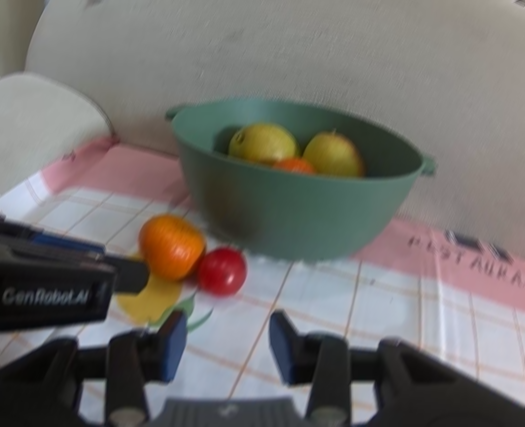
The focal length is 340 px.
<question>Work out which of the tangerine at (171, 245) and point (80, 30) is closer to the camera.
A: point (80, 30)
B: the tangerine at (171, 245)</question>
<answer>B</answer>
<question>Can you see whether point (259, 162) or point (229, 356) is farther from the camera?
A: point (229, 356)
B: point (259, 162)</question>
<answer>B</answer>
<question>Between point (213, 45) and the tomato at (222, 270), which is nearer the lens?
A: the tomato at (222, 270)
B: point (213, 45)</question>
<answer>A</answer>
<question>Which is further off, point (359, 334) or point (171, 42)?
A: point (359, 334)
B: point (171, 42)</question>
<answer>B</answer>
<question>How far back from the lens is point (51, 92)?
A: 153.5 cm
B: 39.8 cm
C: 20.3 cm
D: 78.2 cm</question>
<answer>B</answer>
